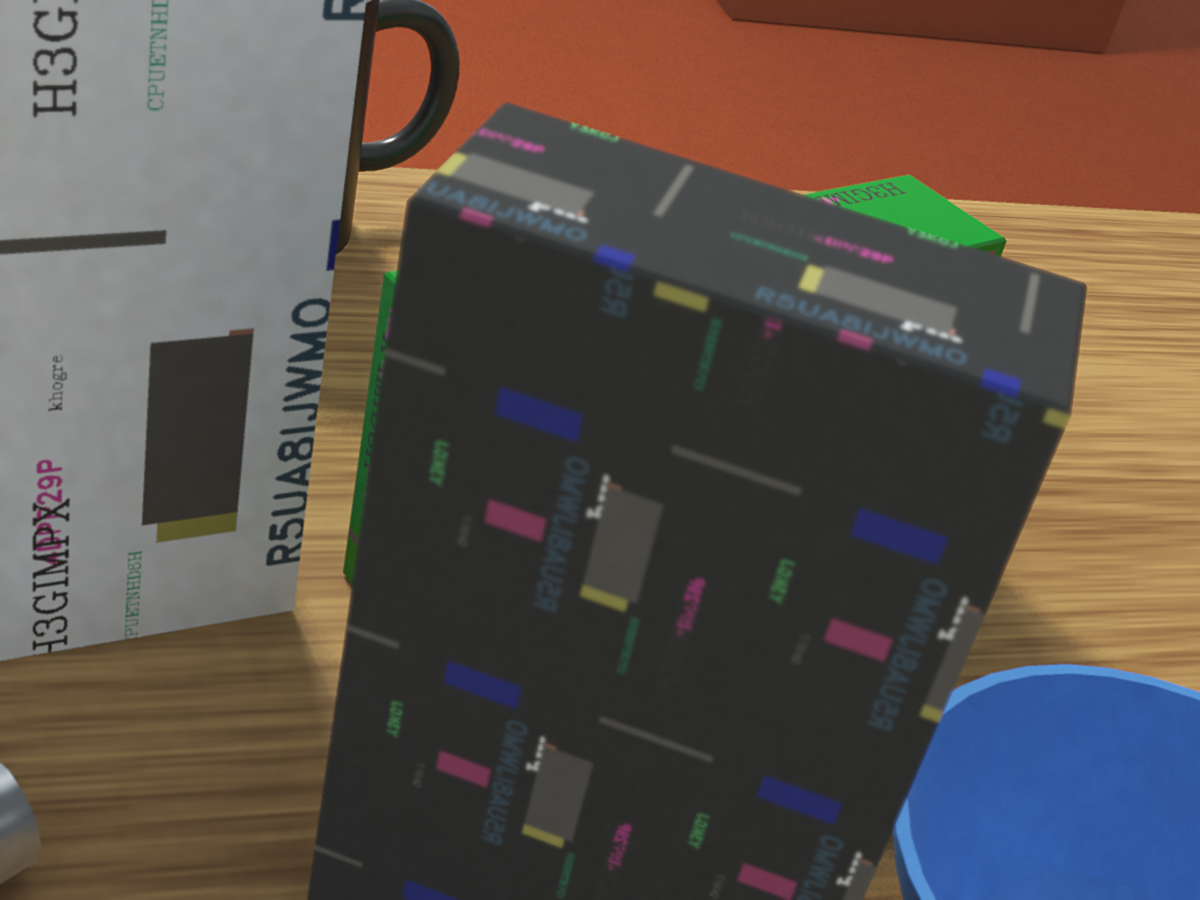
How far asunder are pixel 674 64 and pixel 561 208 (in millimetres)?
2359

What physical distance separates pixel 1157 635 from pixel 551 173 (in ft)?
0.989

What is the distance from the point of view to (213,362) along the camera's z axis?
1.197ft

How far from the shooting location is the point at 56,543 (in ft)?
1.230

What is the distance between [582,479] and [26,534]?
17.1 cm

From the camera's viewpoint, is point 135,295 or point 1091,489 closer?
point 135,295

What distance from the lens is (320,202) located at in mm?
353

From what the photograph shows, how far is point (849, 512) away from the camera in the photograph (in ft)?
0.790

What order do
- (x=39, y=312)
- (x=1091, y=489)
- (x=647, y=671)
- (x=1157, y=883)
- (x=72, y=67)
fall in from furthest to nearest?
(x=1091, y=489), (x=1157, y=883), (x=39, y=312), (x=72, y=67), (x=647, y=671)

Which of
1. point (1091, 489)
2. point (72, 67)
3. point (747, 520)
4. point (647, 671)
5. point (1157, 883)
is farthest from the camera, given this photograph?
point (1091, 489)

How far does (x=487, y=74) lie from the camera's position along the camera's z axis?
237.0 centimetres

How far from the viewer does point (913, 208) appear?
0.466 m

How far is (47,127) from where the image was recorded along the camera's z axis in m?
0.316

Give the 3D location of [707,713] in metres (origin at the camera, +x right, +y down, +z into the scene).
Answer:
(0.017, 0.042, 0.268)

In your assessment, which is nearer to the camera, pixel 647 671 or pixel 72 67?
pixel 647 671

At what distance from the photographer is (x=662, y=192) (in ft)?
0.826

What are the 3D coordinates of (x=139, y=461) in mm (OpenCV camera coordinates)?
(-101, 3, 372)

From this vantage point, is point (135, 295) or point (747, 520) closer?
point (747, 520)

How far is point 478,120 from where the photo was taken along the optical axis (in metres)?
2.242

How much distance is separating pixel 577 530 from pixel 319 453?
23.2 centimetres

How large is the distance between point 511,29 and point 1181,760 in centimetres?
225.5

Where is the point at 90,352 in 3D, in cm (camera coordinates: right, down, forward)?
(-10.5, -2.0, 35.0)
